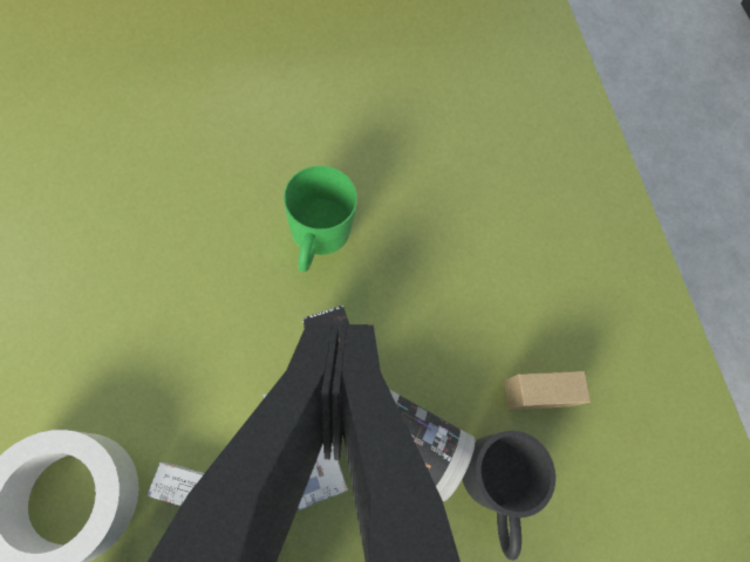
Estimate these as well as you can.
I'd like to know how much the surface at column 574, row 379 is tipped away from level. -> Roughly 0 degrees
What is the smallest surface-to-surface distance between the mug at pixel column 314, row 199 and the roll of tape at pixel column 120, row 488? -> Roughly 23.1 cm
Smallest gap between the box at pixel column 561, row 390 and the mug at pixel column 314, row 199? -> Roughly 22.3 cm
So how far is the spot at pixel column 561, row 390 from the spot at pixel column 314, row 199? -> Roughly 32.8 cm
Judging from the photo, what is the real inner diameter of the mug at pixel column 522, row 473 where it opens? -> Roughly 6.3 cm
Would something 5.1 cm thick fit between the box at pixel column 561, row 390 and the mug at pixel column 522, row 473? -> No
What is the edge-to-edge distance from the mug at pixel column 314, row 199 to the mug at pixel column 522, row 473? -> Roughly 23.5 cm
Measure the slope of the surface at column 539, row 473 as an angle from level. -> Roughly 89 degrees
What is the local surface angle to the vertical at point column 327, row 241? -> Roughly 2 degrees
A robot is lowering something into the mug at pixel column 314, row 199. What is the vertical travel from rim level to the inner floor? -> Roughly 6.3 cm
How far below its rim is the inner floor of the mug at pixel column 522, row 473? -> Roughly 5.5 cm
